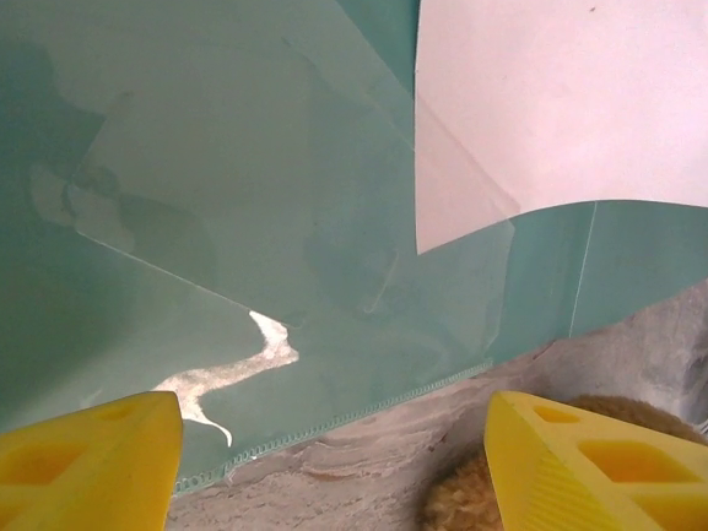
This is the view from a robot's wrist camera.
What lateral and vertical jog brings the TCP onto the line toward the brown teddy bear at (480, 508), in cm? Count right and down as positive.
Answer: [5.8, 10.3]
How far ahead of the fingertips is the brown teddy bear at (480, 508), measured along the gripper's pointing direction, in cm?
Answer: 5.3
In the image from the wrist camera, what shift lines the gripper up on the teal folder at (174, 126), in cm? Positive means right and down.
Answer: [-3.5, -4.8]
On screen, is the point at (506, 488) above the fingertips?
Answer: no
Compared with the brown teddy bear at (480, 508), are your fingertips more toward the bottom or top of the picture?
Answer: top
